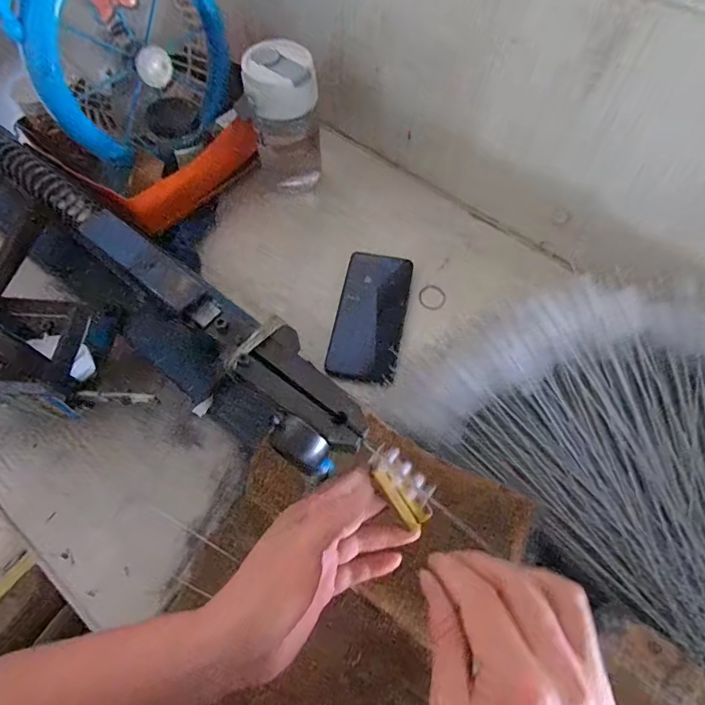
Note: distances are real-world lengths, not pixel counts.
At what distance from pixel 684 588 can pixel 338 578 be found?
0.284 metres

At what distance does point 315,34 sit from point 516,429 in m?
0.521

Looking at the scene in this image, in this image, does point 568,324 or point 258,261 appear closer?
point 568,324

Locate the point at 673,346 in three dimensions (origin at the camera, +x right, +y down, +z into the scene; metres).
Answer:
(0.301, -0.006, 0.417)

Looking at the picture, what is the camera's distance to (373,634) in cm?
37.7

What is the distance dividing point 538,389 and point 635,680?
224 mm

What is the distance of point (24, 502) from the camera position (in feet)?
1.409

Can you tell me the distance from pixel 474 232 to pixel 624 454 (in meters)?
0.309

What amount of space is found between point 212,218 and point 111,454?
0.305 meters

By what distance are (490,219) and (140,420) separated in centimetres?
47.2

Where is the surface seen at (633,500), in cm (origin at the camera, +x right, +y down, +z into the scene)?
(23.9, 12.7, 37.9)

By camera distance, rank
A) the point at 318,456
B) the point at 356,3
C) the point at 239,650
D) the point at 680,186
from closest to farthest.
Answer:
the point at 239,650, the point at 318,456, the point at 680,186, the point at 356,3

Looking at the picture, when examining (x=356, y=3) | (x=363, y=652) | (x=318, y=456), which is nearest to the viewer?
(x=318, y=456)

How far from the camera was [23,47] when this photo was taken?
1.387 ft

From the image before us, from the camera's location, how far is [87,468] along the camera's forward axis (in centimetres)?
45.2

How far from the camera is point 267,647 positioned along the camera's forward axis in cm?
24.5

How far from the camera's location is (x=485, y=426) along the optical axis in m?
0.395

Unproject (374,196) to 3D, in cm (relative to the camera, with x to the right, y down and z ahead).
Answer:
(3.0, -20.9, 59.7)

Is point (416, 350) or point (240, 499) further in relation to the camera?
point (416, 350)

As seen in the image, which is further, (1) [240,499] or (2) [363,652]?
(1) [240,499]

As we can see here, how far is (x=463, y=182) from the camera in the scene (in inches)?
22.01

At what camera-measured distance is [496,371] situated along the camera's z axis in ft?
1.299

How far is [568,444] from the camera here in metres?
0.389
